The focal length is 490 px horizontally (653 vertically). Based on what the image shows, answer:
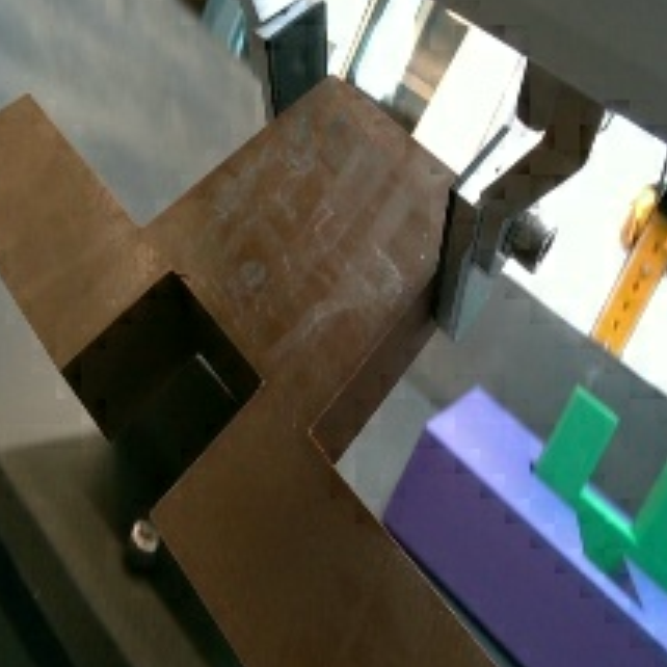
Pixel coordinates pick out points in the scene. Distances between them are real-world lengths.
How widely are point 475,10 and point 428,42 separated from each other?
2.686m

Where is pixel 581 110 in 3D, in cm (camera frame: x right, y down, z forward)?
(4.4, -3.0, 8.4)

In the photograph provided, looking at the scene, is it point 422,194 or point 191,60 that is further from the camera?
point 191,60

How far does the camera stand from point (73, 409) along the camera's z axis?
206 mm

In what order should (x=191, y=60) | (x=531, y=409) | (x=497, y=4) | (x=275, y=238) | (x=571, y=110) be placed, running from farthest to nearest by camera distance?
1. (x=531, y=409)
2. (x=191, y=60)
3. (x=275, y=238)
4. (x=571, y=110)
5. (x=497, y=4)

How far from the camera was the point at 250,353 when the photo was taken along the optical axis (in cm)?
10.4

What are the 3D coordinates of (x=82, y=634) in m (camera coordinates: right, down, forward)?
(-0.049, 0.044, 0.096)

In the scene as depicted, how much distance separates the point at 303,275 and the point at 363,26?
2790 millimetres

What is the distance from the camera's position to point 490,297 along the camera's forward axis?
1.855 feet

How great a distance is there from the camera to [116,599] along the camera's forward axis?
14.4 cm

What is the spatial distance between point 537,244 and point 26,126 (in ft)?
0.434

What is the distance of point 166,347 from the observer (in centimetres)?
12.2

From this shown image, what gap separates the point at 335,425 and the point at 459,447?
0.623 feet

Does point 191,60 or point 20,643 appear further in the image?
point 191,60

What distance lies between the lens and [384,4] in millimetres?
2585

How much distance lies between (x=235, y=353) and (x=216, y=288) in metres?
0.013

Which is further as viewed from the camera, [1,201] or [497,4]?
[1,201]

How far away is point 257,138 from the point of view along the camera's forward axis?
13.4 centimetres

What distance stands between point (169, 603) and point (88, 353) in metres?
0.077

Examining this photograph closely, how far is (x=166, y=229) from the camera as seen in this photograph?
0.118 meters

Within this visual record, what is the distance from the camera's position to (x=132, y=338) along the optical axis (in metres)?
0.112

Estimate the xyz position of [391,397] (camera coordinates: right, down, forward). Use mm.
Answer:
(59, 49, 499)

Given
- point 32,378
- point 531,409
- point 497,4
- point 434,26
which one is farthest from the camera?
point 434,26
